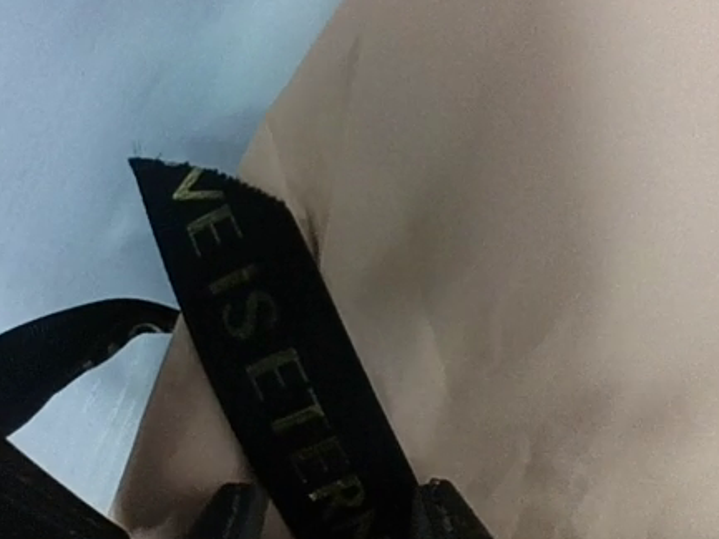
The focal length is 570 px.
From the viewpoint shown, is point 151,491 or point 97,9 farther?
point 97,9

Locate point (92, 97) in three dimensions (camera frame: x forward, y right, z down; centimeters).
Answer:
(12.7, -6.6, -4.2)

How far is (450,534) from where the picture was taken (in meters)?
0.079

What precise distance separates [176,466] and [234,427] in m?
0.016

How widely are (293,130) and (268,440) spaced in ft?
0.211

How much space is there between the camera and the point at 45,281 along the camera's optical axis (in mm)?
130

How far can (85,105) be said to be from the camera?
0.127 metres

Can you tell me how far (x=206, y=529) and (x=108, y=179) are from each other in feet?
0.285

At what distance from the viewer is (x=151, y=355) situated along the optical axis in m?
0.129

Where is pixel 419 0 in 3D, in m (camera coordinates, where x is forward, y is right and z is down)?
(0.117, 0.014, -0.059)

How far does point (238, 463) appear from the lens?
9.8 centimetres

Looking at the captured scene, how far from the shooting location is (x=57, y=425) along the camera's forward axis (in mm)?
132

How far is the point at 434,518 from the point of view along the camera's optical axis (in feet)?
0.279

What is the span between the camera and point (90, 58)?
127 millimetres

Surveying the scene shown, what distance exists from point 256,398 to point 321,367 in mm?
13

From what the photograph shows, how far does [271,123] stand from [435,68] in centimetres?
3.8

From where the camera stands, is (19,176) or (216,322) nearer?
(216,322)

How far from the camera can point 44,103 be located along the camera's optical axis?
0.420 feet

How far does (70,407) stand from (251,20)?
0.349ft

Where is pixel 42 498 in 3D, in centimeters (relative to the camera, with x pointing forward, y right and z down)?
(6.8, -4.4, 3.3)
